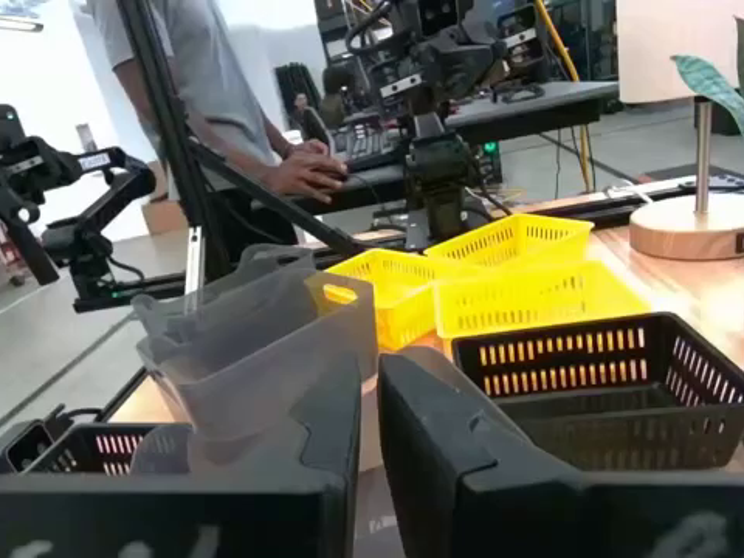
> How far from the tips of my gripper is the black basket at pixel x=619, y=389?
328 mm
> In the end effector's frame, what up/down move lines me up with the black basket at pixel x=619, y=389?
143 mm down
